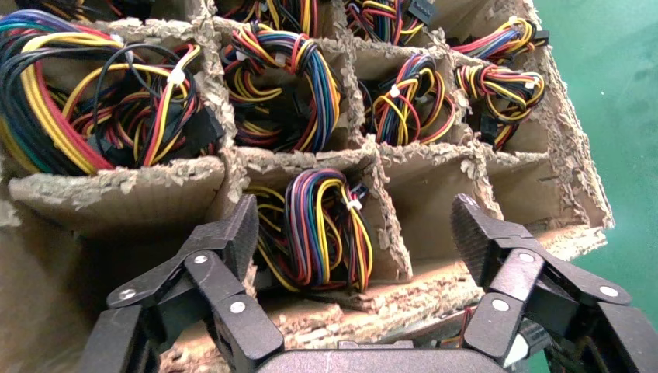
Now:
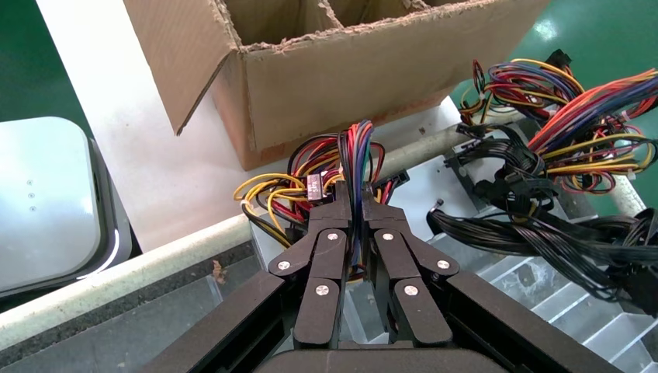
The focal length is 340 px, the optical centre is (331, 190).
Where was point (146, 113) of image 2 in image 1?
out of view
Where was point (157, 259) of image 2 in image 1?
out of view
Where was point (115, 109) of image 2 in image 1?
out of view
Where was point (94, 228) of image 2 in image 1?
out of view
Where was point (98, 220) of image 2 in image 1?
out of view
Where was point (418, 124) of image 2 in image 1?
hidden
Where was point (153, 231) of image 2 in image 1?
out of view
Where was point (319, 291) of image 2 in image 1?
on the gripper
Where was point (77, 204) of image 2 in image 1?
out of view
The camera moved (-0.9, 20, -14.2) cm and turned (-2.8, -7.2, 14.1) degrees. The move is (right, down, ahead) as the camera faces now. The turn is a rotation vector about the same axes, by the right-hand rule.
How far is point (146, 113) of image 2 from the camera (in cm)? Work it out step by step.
Same point in image 1: out of view, so can't triangulate
Depth by eye ≈ 49.9 cm
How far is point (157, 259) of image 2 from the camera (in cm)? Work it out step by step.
Same point in image 1: out of view, so can't triangulate
Depth by eye ≈ 29.3 cm
